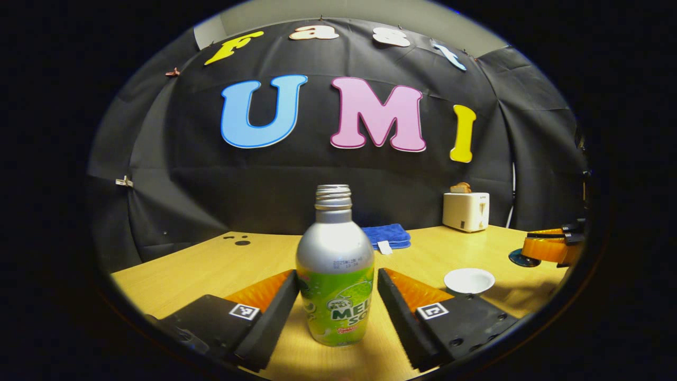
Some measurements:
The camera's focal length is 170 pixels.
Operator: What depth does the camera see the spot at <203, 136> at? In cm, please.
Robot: Along the camera's viewing axis, the spot at <203, 136> is 40.5 centimeters out.
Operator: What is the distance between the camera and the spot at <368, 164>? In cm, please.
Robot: Looking through the camera, the spot at <368, 164> is about 48.3 centimeters away.
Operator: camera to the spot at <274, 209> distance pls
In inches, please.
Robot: The spot at <274, 209> lies at roughly 18.9 inches from the camera.
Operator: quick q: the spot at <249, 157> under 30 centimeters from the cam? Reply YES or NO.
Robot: NO
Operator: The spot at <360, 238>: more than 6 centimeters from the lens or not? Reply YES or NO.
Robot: YES
